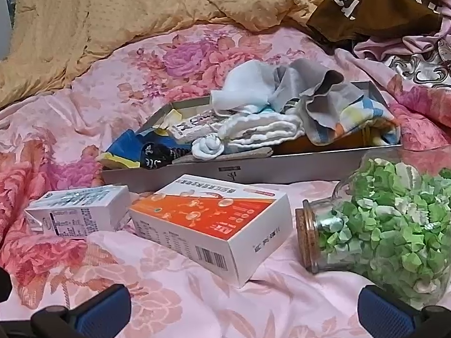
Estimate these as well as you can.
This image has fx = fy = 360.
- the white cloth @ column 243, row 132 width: 1.5 inches
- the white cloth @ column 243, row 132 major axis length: 4.5 inches
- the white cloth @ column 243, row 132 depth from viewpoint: 14.1 inches
